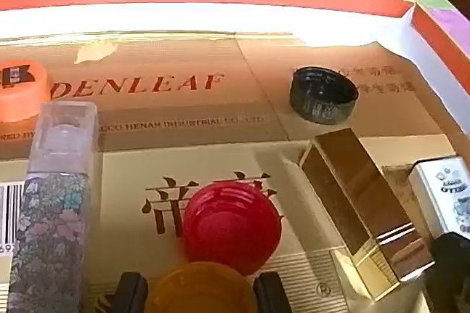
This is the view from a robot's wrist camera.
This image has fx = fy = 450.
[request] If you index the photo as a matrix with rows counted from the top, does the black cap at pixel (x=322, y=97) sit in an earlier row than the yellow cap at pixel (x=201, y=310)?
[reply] yes
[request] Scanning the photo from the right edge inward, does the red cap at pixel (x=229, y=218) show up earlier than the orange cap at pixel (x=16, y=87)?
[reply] yes
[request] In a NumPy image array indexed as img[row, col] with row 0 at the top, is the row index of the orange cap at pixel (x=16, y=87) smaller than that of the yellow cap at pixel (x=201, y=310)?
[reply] yes
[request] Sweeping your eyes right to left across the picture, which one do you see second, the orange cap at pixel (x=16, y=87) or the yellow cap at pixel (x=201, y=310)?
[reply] the orange cap
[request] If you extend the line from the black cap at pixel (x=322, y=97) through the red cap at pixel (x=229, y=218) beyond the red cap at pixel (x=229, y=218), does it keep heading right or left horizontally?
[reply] left
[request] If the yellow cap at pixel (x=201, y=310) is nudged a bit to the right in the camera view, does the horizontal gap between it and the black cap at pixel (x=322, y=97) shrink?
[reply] yes
